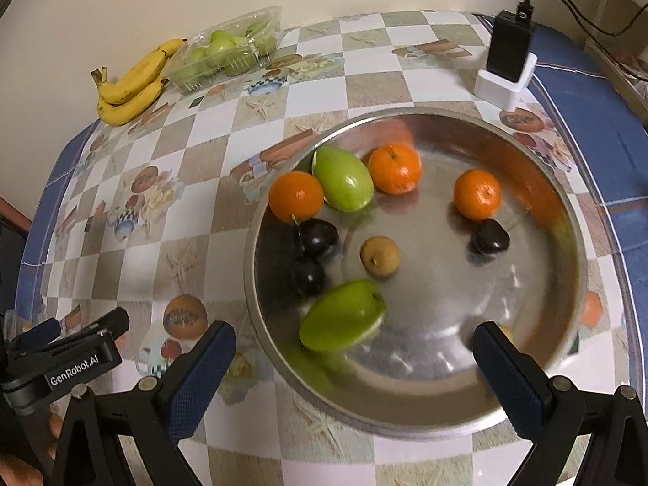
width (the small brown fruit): 3cm
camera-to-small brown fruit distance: 18cm
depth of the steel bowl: 16cm
